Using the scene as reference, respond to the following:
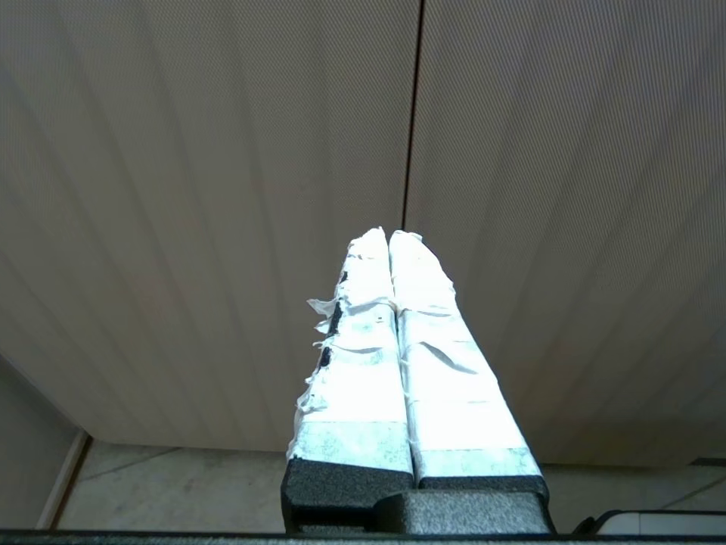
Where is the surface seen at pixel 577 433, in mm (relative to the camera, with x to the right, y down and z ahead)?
(266, 200, 615)

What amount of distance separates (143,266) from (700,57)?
0.395m

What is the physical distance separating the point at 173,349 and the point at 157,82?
0.298 m

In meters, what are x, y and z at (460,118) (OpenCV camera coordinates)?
(0.056, -0.088, 0.287)

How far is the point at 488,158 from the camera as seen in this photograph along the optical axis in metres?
0.307

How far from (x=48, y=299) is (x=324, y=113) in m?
0.333

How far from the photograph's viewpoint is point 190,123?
295 millimetres

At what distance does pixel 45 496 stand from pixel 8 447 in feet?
0.376

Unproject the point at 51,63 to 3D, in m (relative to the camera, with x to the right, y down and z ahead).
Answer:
(-0.174, -0.117, 0.270)

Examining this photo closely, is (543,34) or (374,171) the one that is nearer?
(543,34)

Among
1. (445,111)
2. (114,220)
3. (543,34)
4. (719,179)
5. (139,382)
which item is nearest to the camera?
(543,34)

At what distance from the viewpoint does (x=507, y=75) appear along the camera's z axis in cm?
26.6

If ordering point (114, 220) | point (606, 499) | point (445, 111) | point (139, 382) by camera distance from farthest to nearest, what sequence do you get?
1. point (606, 499)
2. point (139, 382)
3. point (114, 220)
4. point (445, 111)

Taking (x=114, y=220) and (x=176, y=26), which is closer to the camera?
(x=176, y=26)

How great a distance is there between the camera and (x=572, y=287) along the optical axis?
398mm

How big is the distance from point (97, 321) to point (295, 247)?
233 millimetres

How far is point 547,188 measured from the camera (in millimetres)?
323

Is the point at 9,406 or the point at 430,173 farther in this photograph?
the point at 9,406

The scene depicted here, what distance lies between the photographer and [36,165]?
326 millimetres

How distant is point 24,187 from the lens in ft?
1.122

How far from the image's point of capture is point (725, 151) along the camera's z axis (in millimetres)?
299

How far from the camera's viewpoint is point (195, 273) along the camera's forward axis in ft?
1.321

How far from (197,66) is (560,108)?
0.664ft
